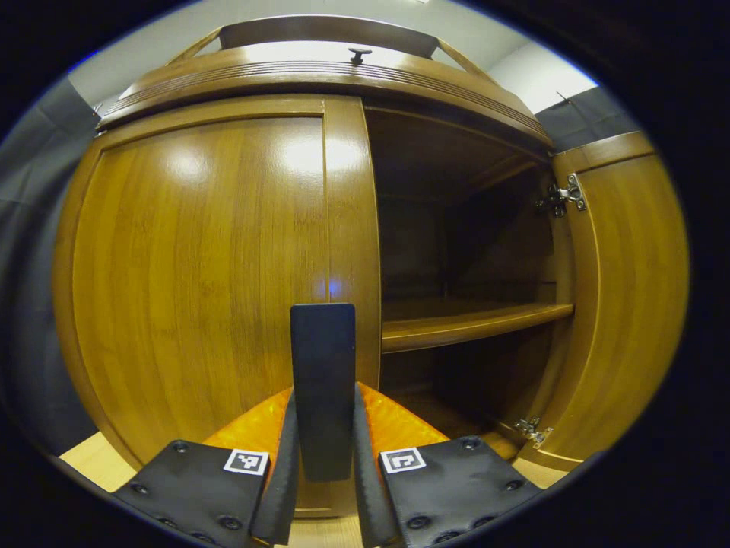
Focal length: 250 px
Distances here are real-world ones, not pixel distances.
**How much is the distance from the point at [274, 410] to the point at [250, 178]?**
158 millimeters

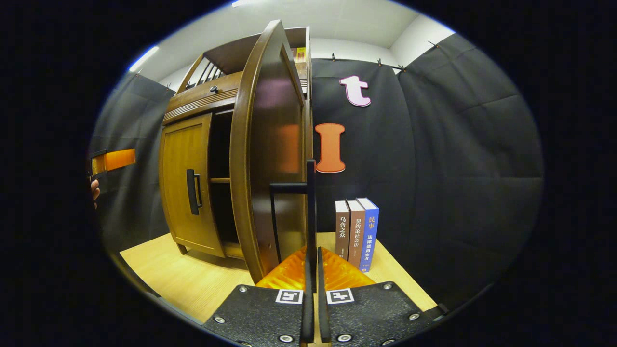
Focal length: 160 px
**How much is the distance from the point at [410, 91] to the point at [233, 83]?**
1087 millimeters

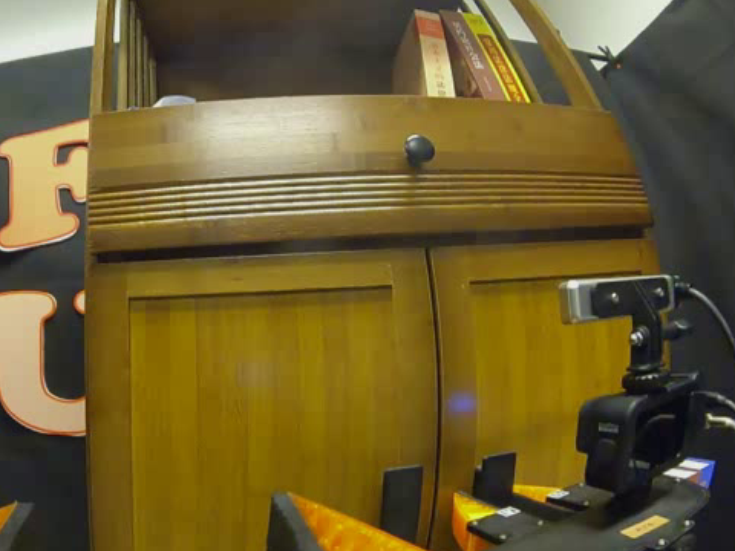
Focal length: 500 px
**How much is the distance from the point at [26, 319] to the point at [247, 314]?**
610 millimeters

